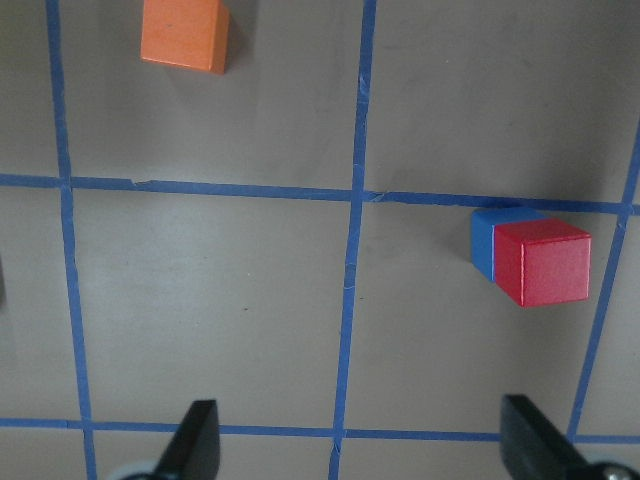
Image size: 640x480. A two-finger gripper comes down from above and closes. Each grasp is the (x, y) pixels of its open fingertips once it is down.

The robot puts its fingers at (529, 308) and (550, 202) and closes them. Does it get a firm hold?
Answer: Yes

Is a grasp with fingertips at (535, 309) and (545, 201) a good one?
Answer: Yes

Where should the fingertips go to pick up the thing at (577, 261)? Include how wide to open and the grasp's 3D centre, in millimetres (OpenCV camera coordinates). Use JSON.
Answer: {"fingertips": [[533, 309], [534, 203]], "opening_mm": 84, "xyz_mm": [158, 14, 348]}

